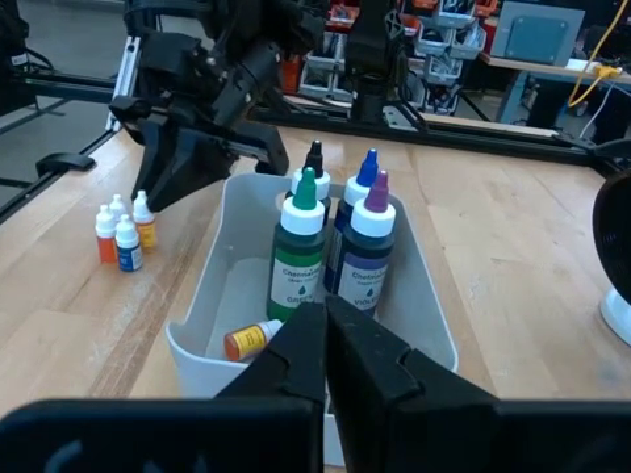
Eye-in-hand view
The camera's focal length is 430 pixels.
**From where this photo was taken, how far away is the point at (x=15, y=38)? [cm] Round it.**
Around 63 cm

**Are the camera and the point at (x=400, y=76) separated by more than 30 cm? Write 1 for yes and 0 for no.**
1

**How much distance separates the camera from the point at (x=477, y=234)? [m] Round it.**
Around 0.48 m

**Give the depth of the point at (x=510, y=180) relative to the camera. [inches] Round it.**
Around 24 in

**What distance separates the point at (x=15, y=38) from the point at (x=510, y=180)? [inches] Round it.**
Around 31 in

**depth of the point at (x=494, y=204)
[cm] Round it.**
Around 55 cm

